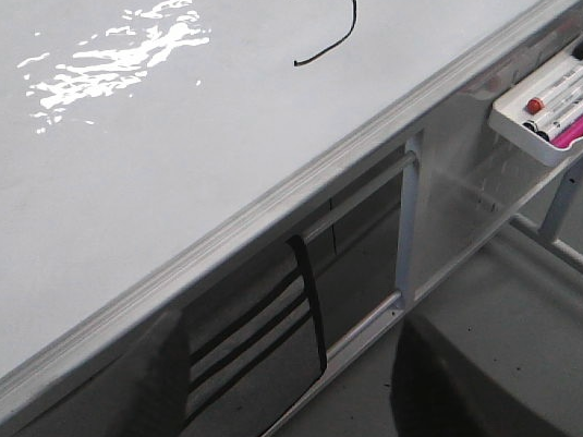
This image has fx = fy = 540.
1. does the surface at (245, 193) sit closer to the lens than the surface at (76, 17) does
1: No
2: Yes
1
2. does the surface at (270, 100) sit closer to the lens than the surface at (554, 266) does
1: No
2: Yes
2
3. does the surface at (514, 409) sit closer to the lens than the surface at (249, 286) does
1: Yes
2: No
1
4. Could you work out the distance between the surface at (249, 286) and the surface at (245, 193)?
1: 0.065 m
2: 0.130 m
2
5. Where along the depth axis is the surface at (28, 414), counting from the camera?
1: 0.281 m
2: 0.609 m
1
